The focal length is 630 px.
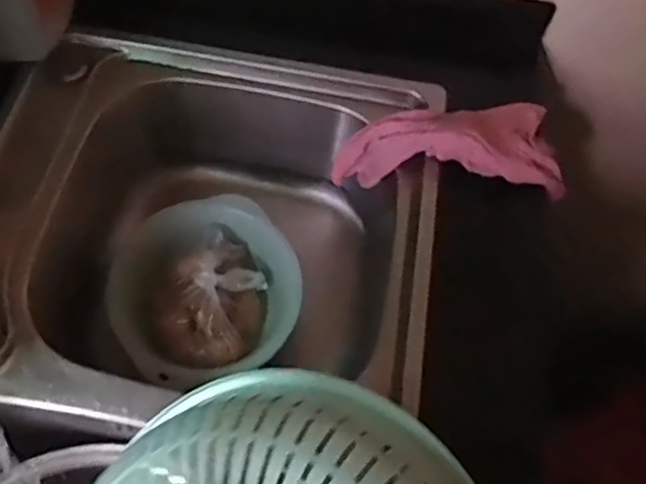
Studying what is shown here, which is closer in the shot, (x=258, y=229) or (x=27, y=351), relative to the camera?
(x=27, y=351)

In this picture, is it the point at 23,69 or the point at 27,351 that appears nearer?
the point at 27,351

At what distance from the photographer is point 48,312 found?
548mm

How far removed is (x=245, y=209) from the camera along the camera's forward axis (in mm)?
672

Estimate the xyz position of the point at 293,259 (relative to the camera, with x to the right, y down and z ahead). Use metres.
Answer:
(-0.034, 0.017, 0.669)

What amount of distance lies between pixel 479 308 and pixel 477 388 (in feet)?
0.41

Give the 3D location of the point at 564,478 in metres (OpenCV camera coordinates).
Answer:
(0.356, 0.351, 1.026)

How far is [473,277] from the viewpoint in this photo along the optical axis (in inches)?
40.98

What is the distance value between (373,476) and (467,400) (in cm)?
76.3

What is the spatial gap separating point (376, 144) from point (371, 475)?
14.48 inches

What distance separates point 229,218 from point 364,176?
0.500ft

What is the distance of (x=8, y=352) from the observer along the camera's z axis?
0.51m

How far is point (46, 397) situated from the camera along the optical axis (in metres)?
0.49

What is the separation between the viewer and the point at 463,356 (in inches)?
41.66

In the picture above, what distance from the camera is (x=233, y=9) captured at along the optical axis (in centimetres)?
70.7

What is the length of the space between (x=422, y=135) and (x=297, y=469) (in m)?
0.36

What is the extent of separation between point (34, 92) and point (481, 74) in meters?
0.47

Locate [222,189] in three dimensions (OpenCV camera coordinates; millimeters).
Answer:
(-124, -64, 756)

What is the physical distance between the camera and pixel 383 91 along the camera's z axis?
2.106ft

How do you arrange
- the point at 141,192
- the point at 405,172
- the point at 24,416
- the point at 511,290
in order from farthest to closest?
the point at 511,290
the point at 141,192
the point at 405,172
the point at 24,416

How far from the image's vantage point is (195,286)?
2.126 ft

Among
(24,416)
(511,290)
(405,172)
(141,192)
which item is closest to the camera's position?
(24,416)
